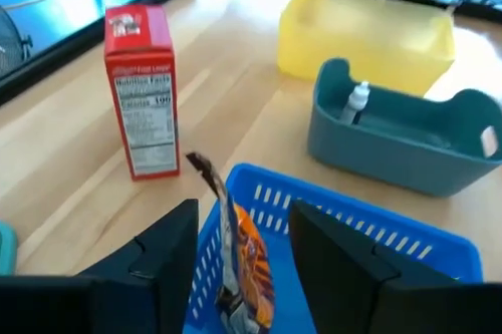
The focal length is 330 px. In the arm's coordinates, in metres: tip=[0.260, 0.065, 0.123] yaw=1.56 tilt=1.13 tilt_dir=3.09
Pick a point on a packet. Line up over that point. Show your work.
Packet: pixel (244, 302)
Spot straight below the gripper: (233, 252)
Error right in the image ≈ 0.006 m
Error up in the image ≈ -0.013 m
Image right, in the arm's axes = (cos(yaw), sin(yaw)) = (cos(1.56), sin(1.56)) = (0.011, 1.000)
Image up, in the arm's axes = (-sin(yaw), cos(yaw)) = (-1.000, 0.011)
Move = error right × image right + error up × image up = 0.006 × (0.011, 1.000) + (-0.013) × (-1.000, 0.011) = (0.013, 0.006) m
New position = tip + move = (0.260, 0.065) + (0.013, 0.006) = (0.273, 0.071) m
Length of the move = √(0.013² + 0.006²) = 0.014 m
Lined up before the move (within 0.02 m)? 0.014 < 0.02, so yes
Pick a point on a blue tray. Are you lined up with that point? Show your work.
Blue tray: pixel (264, 190)
Spot straight below the gripper: (233, 252)
Error right in the image ≈ 0.032 m
Error up in the image ≈ 0.079 m
Image right, in the arm's axes = (cos(yaw), sin(yaw)) = (cos(1.56), sin(1.56)) = (0.011, 1.000)
Image up, in the arm's axes = (-sin(yaw), cos(yaw)) = (-1.000, 0.011)
Move = error right × image right + error up × image up = 0.032 × (0.011, 1.000) + 0.079 × (-1.000, 0.011) = (-0.079, 0.033) m
New position = tip + move = (0.260, 0.065) + (-0.079, 0.033) = (0.181, 0.098) m
Length of the move = √((-0.079)² + 0.033²) = 0.086 m
Lined up (within 0.02 m)? 0.086 ≥ 0.02, so no
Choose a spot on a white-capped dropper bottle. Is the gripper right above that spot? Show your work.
White-capped dropper bottle: pixel (357, 98)
Spot straight below the gripper: (233, 252)
Error right in the image ≈ 0.134 m
Error up in the image ≈ 0.191 m
Image right, in the arm's axes = (cos(yaw), sin(yaw)) = (cos(1.56), sin(1.56)) = (0.011, 1.000)
Image up, in the arm's axes = (-sin(yaw), cos(yaw)) = (-1.000, 0.011)
Move = error right × image right + error up × image up = 0.134 × (0.011, 1.000) + 0.191 × (-1.000, 0.011) = (-0.190, 0.136) m
New position = tip + move = (0.260, 0.065) + (-0.190, 0.136) = (0.070, 0.201) m
Length of the move = √((-0.190)² + 0.136²) = 0.234 m
Lined up (within 0.02 m)? 0.234 ≥ 0.02, so no
